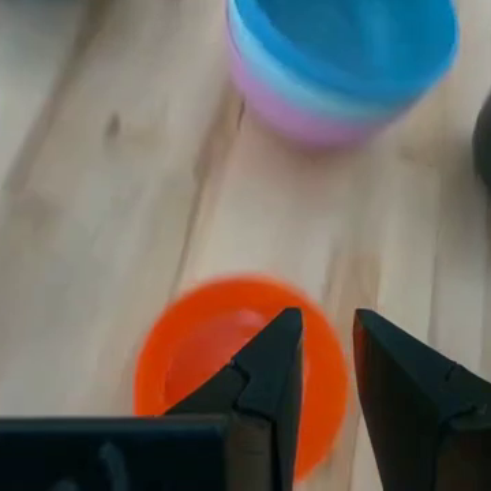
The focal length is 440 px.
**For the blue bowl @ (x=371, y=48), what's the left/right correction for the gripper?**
Around 5.0 cm to the right.

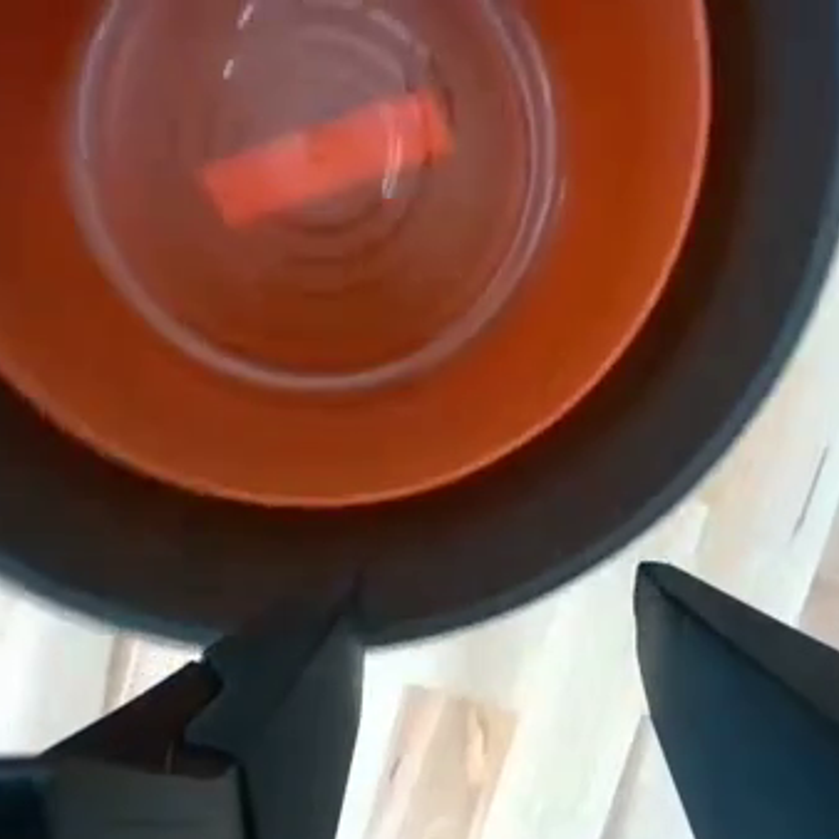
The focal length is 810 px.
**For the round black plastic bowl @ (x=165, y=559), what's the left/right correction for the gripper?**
Around 4.8 cm to the left.

